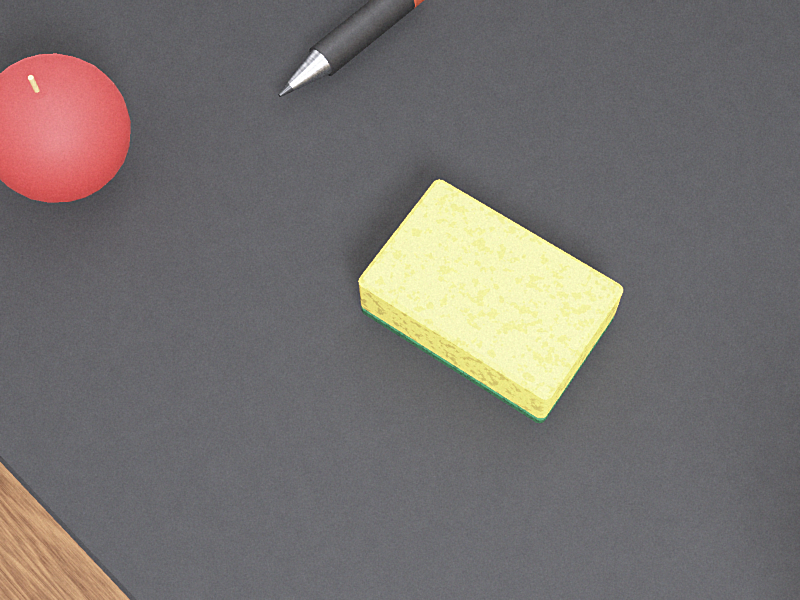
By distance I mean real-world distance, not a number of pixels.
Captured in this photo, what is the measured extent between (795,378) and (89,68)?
357mm

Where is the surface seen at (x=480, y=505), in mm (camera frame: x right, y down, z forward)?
(36, 91, 567)

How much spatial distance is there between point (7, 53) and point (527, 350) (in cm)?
32.0

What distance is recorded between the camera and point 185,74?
0.66 meters

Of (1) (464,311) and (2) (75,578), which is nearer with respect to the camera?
(1) (464,311)

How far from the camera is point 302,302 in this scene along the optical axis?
23.98 inches

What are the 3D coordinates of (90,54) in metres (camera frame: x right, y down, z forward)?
(-0.161, -0.128, 0.670)

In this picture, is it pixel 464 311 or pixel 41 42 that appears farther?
pixel 41 42

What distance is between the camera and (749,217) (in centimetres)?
62.5

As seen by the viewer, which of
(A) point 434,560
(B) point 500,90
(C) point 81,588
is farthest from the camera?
(C) point 81,588

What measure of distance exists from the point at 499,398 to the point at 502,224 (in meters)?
0.08

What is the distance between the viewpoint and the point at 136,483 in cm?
57.3

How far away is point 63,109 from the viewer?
22.89 inches

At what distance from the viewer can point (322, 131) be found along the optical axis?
25.53 inches

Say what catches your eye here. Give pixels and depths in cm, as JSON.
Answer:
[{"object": "sponge", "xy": [489, 299], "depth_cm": 57.1}]

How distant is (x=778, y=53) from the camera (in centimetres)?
66.5

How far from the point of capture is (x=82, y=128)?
0.58m

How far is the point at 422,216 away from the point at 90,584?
3.339ft
